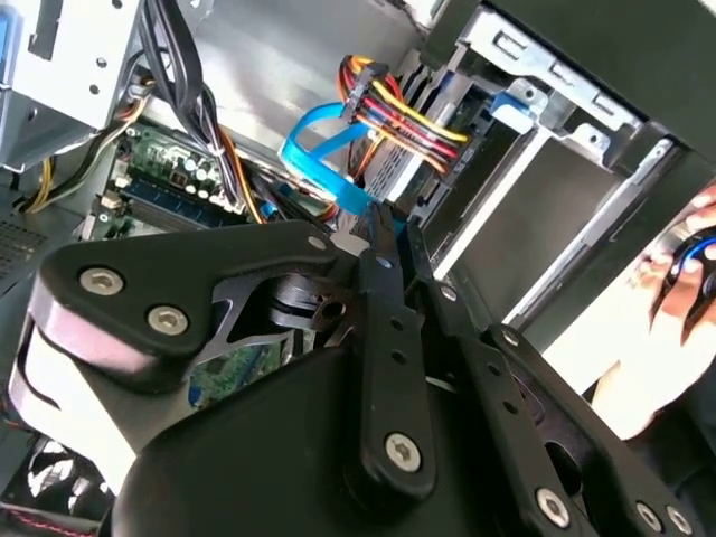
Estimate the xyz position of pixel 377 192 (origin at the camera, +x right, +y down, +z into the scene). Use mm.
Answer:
(10, -36, 223)

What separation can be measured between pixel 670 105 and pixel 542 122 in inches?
1.74

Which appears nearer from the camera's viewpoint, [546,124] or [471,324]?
[471,324]

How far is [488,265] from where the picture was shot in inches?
11.37

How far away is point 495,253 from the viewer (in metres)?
0.287

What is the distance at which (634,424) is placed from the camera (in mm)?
558

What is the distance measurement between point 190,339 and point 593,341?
1.549ft

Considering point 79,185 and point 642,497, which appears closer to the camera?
point 642,497

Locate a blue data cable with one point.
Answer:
(320,150)

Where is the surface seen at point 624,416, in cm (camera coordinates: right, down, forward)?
(33.8, 19.1, 55.3)

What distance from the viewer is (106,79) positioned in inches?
6.03

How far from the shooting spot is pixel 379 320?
0.094 meters

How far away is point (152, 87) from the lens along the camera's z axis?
270mm

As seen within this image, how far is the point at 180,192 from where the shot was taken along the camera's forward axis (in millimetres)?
319

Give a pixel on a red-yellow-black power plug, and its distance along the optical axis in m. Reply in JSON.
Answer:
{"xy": [386, 112], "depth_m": 0.174}

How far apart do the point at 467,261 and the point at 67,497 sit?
32.7cm

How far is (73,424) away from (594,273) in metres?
0.198

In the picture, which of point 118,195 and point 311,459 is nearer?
point 311,459

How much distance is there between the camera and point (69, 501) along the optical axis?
307mm
